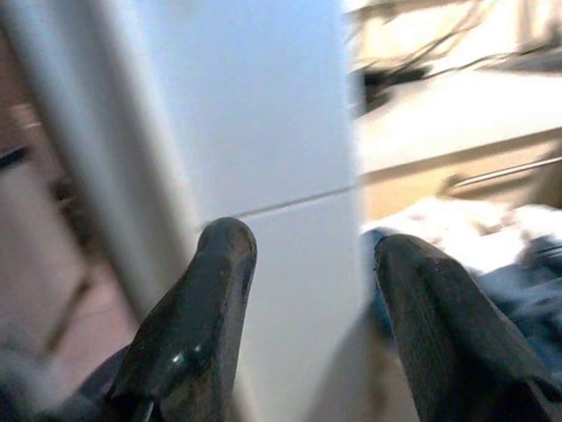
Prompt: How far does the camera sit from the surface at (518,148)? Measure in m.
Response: approximately 0.548 meters

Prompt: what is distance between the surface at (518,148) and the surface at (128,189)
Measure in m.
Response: approximately 0.567 meters

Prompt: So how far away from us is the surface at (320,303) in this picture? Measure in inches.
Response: approximately 12.1 inches

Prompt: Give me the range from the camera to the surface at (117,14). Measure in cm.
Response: approximately 18.0 centimeters

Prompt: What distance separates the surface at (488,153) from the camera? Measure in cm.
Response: approximately 53.8 centimeters

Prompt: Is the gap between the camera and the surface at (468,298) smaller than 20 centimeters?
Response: yes

